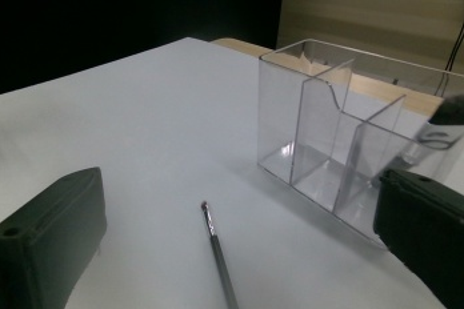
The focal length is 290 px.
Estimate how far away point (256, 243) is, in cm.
20.6
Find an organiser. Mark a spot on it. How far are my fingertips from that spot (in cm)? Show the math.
Where the fingertips would meet: at (235, 176), depth ≈ 11.2 cm
Organiser: at (350, 100), depth ≈ 22.9 cm
Ahead = object depth − fingertip depth = 22.9 − 11.2 = 11.7 cm
Right of the fingertips ≈ 10.0 cm
Down from the fingertips ≈ -5.3 cm
Straight-line distance = √(ahead² + right² + down²) = √(11.7² + 10.0² + (-5.3)²) = 16.3 cm
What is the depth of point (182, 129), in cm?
32.5
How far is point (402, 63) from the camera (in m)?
0.189
